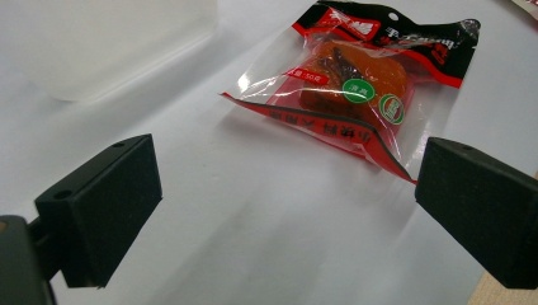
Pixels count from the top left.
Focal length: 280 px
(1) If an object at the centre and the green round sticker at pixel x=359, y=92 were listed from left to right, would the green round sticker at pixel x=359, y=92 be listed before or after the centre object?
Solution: after
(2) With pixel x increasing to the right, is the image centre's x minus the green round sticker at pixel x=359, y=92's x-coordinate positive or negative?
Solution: negative
